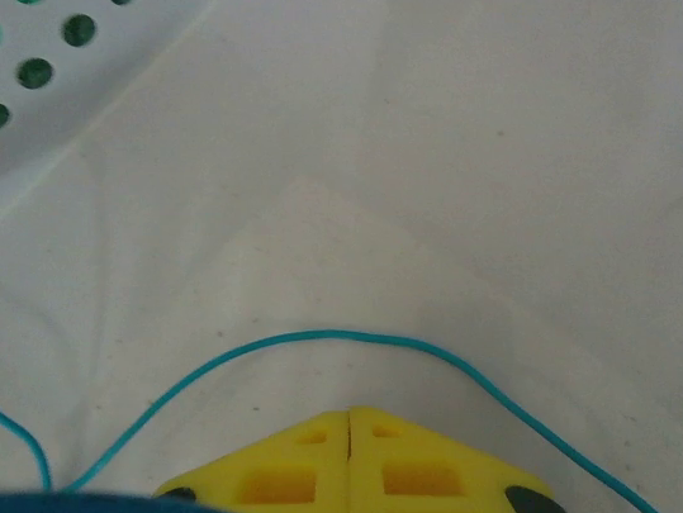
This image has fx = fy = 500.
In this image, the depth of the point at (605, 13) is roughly 11.5 cm.
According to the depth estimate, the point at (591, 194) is 10.8 cm from the camera.
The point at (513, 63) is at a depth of 11.6 cm.
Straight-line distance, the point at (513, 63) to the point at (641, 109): 3.0 cm.
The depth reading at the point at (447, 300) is 10.9 cm.
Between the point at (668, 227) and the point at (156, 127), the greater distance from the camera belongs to the point at (156, 127).
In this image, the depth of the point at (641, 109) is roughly 10.9 cm.
